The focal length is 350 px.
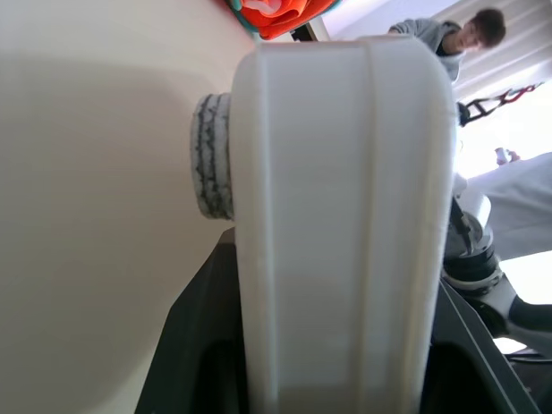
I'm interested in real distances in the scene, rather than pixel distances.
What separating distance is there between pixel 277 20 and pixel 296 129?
0.950 feet

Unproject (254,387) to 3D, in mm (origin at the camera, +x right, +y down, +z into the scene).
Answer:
(-4, 31, 59)

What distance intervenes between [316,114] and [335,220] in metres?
0.017

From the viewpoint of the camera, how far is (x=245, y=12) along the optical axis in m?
0.287

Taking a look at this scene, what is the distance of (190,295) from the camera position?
6.8 centimetres

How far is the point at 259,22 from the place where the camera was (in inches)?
11.68

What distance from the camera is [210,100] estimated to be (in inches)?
2.52

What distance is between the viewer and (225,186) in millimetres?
61

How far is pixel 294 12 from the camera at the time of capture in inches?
11.99

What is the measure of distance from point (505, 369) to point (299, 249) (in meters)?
0.041

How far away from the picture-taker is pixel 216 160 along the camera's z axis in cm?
6.1

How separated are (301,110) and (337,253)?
2.3cm

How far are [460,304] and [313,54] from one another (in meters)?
0.055

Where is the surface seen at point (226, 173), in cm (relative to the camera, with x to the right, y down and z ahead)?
(-0.8, -0.6, 6.1)

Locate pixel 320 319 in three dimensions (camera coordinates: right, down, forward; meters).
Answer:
(0.007, 0.018, 0.057)

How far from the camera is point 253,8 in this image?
11.26 inches

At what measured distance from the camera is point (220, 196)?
6.2cm
